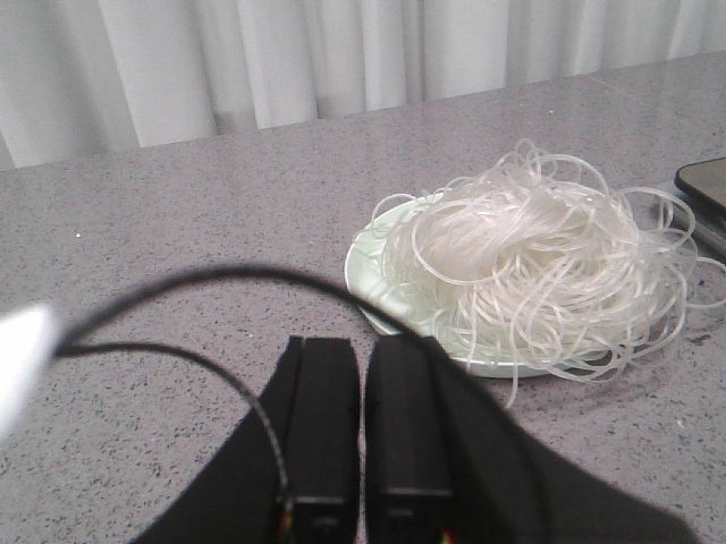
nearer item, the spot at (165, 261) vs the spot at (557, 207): The spot at (557, 207).
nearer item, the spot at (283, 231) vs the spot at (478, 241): The spot at (478, 241).
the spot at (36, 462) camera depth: 27.9 cm.
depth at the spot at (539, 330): 26.8 cm.
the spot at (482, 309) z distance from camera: 28.2 cm.
